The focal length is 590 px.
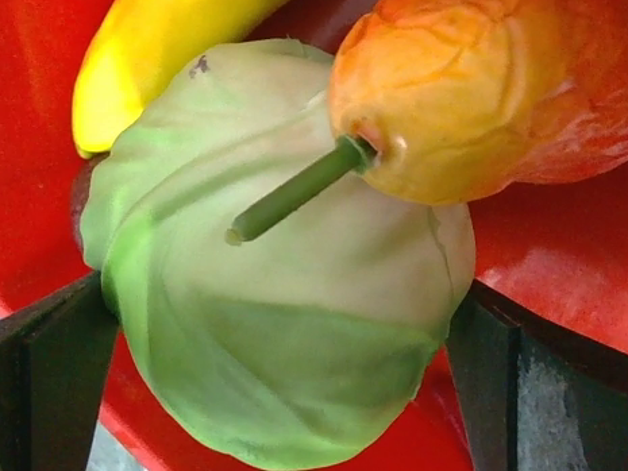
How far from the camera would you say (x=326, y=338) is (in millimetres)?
104

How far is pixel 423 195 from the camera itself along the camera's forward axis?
0.08m

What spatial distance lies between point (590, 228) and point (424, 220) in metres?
0.06

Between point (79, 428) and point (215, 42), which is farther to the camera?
point (215, 42)

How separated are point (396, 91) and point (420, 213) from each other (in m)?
0.04

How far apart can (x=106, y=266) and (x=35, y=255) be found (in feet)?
0.36

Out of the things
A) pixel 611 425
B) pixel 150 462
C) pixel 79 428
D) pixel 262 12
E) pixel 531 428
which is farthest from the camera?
pixel 150 462

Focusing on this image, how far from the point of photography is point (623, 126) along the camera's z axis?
8.8 centimetres

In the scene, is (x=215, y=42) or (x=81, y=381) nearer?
(x=81, y=381)

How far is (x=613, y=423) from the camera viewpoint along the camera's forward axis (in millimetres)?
69

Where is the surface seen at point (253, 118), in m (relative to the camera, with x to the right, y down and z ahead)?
(-0.011, -0.021, 0.105)

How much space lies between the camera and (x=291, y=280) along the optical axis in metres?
0.10

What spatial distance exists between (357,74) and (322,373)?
55 mm

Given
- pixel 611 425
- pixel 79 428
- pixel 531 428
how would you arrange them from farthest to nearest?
pixel 79 428 → pixel 531 428 → pixel 611 425

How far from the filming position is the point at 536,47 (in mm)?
72

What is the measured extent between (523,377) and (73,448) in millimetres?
88

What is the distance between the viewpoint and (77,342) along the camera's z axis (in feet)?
0.40

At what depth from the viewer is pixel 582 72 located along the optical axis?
77mm

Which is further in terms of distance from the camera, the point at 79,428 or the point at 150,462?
the point at 150,462

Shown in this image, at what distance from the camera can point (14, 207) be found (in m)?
0.20

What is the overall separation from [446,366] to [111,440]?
0.32 m

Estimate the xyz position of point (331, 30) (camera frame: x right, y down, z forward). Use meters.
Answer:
(0.005, -0.058, 0.163)

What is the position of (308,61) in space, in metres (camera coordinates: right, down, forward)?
(-0.001, -0.033, 0.111)
